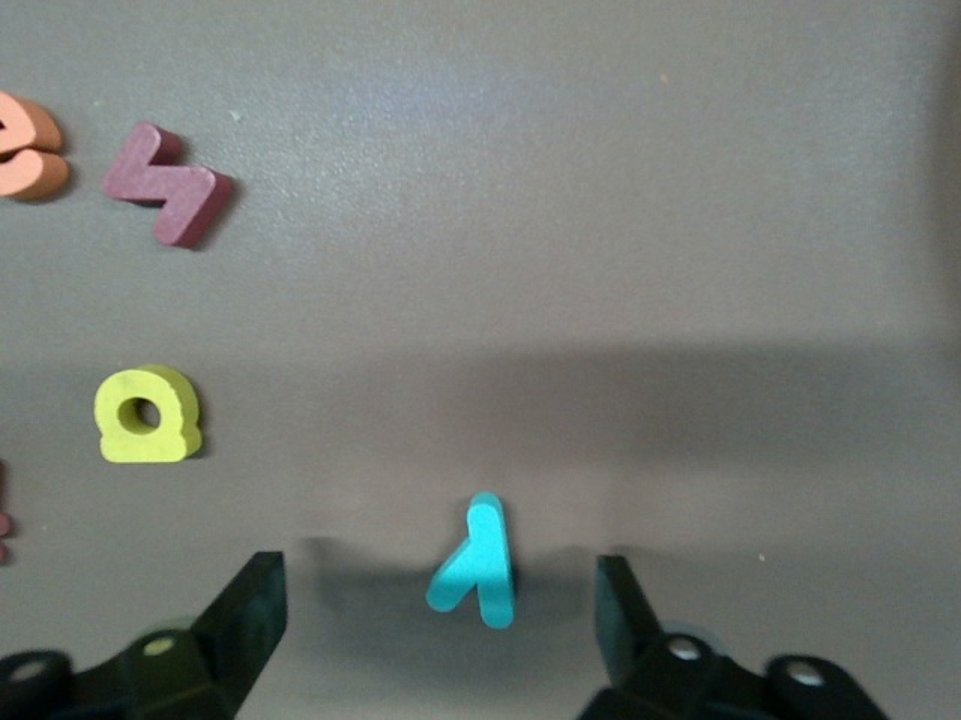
How far is the yellow rounded letter seen at 147,416 away from the dark red letter seen at 170,183?
Answer: roughly 6.3 centimetres
Looking at the picture, what's the actual width of the yellow rounded letter seen at 147,416?
Answer: roughly 2.7 centimetres
